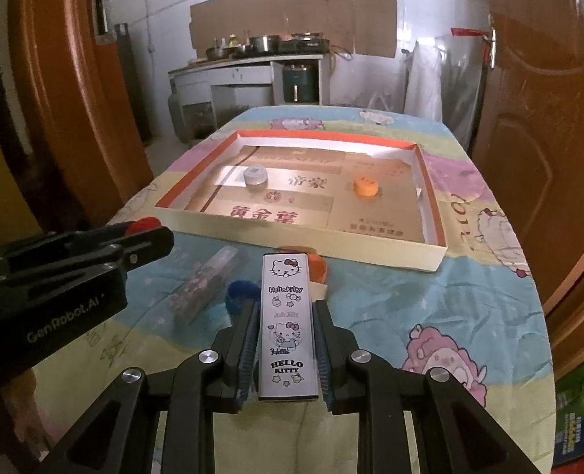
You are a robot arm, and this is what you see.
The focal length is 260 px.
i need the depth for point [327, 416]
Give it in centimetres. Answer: About 13 centimetres
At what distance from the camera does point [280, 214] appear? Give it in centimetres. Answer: About 28 centimetres
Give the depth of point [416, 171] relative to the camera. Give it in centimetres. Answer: About 32 centimetres
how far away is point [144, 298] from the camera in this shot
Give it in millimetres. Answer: About 208 millimetres
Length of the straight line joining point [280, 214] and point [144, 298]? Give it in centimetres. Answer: About 17 centimetres
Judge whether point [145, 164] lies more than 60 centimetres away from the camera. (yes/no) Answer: No
